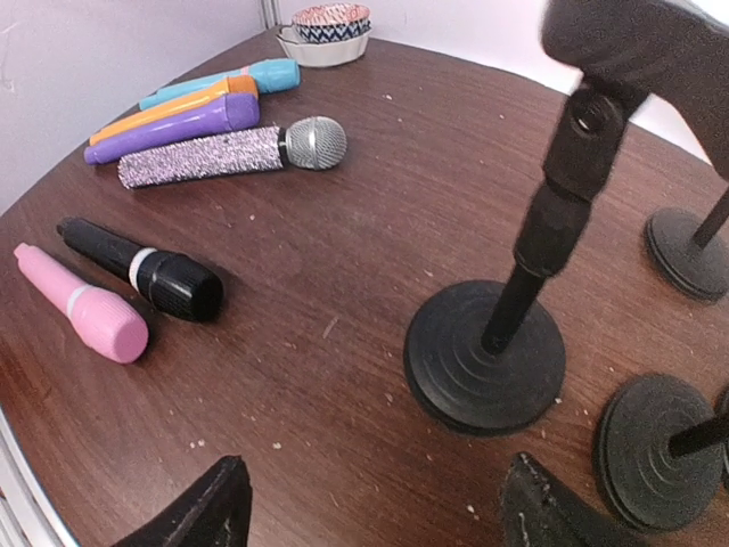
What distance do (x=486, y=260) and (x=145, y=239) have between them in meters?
0.30

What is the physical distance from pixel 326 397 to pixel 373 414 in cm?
3.1

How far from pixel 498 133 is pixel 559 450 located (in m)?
0.33

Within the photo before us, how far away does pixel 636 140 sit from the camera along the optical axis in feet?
1.31

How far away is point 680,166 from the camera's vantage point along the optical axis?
0.37m

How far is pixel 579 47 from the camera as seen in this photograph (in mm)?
77

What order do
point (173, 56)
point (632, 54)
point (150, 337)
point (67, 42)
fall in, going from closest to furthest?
1. point (632, 54)
2. point (150, 337)
3. point (67, 42)
4. point (173, 56)

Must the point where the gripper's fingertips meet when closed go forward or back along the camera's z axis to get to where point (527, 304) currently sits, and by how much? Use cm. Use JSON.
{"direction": "forward", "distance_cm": 9.0}

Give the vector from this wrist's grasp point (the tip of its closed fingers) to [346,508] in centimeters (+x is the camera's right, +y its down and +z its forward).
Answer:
(-1.5, 8.1, 10.0)

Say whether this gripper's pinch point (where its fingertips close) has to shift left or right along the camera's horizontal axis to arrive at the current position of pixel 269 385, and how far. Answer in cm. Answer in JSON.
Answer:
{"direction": "left", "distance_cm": 6.7}

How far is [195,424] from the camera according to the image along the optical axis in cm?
22.2

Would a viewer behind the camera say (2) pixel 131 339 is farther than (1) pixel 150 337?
No

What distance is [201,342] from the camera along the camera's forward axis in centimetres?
25.7

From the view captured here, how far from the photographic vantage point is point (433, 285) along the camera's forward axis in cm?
28.0

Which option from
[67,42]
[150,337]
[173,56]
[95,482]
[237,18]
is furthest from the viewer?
[237,18]

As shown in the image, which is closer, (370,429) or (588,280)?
(370,429)

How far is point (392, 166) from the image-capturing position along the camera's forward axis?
0.36 metres

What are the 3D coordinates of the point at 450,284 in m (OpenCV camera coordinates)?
(0.059, 0.010, 0.280)

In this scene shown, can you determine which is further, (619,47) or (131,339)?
(131,339)

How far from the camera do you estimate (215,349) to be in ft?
0.83

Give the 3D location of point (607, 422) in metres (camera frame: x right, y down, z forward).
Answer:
(0.153, 0.097, 0.203)

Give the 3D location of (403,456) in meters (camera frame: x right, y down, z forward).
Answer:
(0.020, 0.110, 0.210)

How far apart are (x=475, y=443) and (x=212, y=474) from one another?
0.582 ft

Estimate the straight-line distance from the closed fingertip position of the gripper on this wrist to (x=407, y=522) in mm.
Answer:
130

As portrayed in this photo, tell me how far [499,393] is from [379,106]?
348 millimetres

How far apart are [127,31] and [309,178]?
454mm

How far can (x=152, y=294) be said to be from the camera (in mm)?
245
